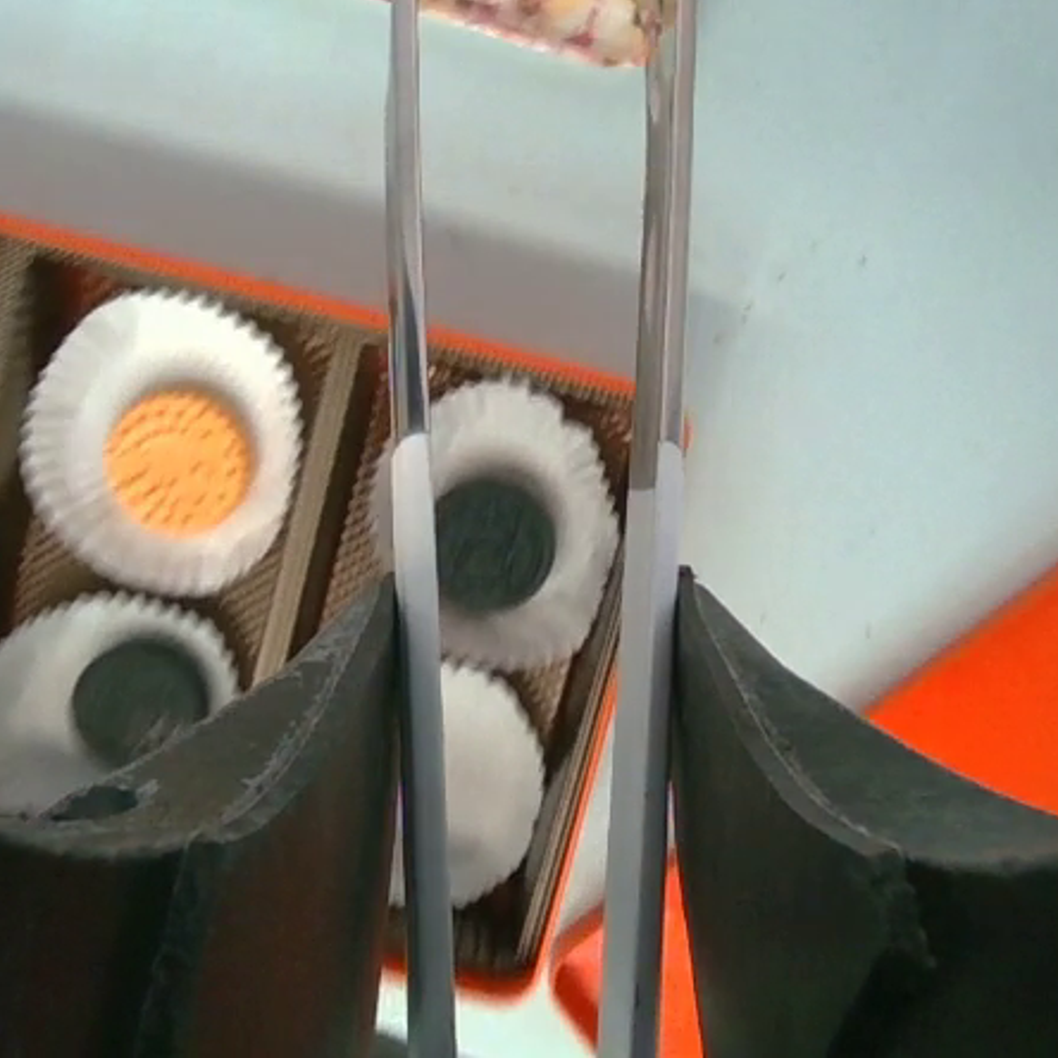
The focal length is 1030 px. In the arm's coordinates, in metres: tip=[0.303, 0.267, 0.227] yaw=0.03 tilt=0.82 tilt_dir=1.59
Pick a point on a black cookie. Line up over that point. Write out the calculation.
Black cookie: at (494, 527)
Where the gripper would land: (536, 493)
Gap right in the picture ≈ -0.014 m
Gap up in the picture ≈ -0.012 m
Picture right, in the arm's axes = (cos(yaw), sin(yaw)) = (cos(0.03), sin(0.03)) = (1.000, 0.030)
Picture up, in the arm's axes = (-sin(yaw), cos(yaw)) = (-0.030, 1.000)
Move = gap right × picture right + gap up × picture up = -0.014 × (1.000, 0.030) + (-0.012) × (-0.030, 1.000) = (-0.014, -0.012) m
New position = tip + move = (0.303, 0.267) + (-0.014, -0.012) = (0.289, 0.255) m
Length of the move = √((-0.014)² + (-0.012)²) = 0.018 m
Lined up to begin with (within 0.02 m)? 0.018 < 0.02, so yes
